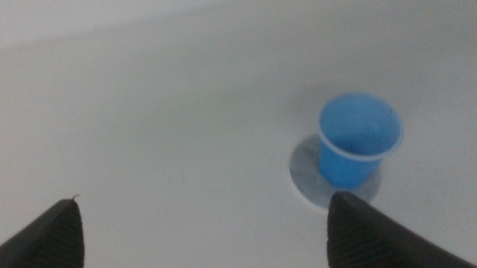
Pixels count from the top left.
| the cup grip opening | 0.086 meters. |
